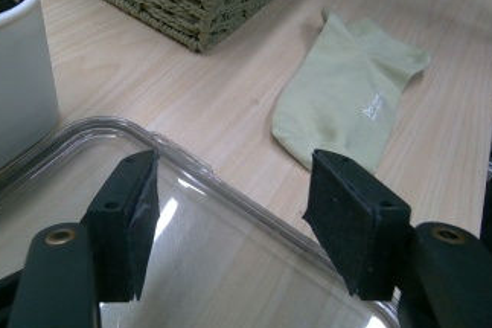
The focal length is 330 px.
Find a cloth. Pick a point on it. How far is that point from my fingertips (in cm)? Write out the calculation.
Where the fingertips would meet: at (231, 176), depth ≈ 11.4 cm
Cloth: at (334, 116), depth ≈ 22.0 cm
Forward = object depth − fingertip depth = 22.0 − 11.4 = 10.6 cm
Right of the fingertips ≈ 7.8 cm
Down from the fingertips ≈ -3.2 cm
Total distance = √(forward² + right² + down²) = √(10.6² + 7.8² + (-3.2)²) = 13.5 cm
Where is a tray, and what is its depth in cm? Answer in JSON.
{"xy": [244, 281], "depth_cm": 14.9}
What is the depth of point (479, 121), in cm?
24.6
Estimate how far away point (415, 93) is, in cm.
25.3
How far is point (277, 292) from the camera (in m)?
0.15
